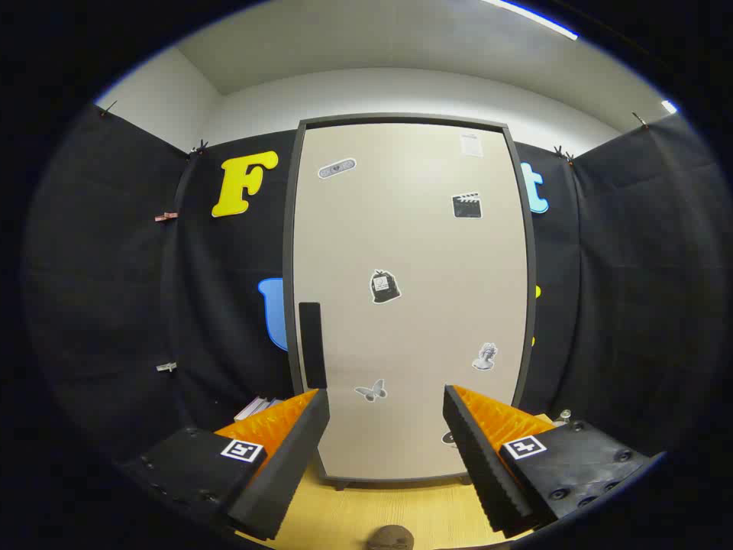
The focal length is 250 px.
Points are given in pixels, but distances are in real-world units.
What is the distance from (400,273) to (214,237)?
0.85 metres

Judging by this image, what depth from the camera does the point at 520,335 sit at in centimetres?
30.6

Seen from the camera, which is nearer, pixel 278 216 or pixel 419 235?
pixel 419 235

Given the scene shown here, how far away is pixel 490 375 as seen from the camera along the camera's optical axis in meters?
0.31

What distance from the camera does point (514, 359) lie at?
30.6 centimetres

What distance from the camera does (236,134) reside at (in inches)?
34.09

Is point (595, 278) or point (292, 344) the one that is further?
point (595, 278)

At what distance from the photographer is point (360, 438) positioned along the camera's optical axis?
33.6 cm

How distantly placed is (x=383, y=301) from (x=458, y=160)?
0.884ft

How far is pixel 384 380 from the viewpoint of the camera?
1.087 ft

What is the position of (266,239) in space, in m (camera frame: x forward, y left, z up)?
(0.845, 0.359, 0.148)

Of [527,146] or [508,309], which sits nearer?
[508,309]

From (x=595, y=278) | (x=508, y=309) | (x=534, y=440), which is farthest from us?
(x=595, y=278)

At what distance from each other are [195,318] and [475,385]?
3.340ft

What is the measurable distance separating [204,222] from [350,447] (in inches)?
39.73

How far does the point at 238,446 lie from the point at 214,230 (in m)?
1.01

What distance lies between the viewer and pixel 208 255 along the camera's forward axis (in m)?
0.86

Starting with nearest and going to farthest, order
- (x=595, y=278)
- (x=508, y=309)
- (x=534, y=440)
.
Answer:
(x=534, y=440), (x=508, y=309), (x=595, y=278)

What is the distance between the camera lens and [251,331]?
850 millimetres

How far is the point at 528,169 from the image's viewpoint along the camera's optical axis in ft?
2.69

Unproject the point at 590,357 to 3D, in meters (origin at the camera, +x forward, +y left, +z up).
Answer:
(0.691, -0.954, -0.397)

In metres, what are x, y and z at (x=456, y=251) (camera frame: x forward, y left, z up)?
(0.323, -0.121, 0.037)

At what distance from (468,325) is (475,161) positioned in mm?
285
